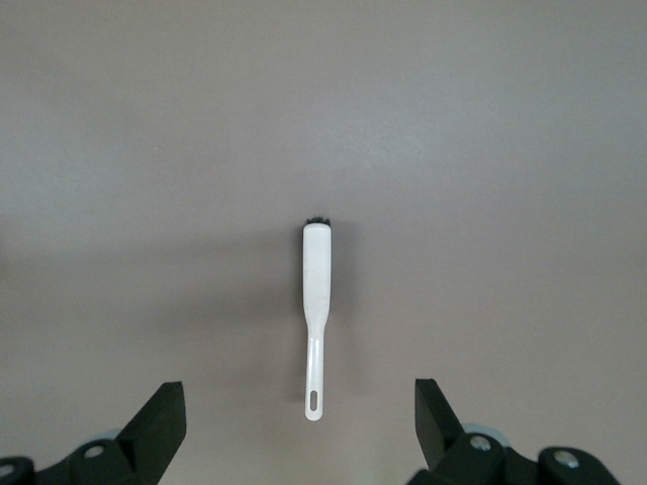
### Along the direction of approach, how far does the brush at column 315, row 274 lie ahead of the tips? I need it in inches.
I'd say 15.1 inches.

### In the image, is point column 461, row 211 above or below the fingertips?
Point column 461, row 211 appears above the fingertips in the image.

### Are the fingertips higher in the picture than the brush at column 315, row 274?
No.

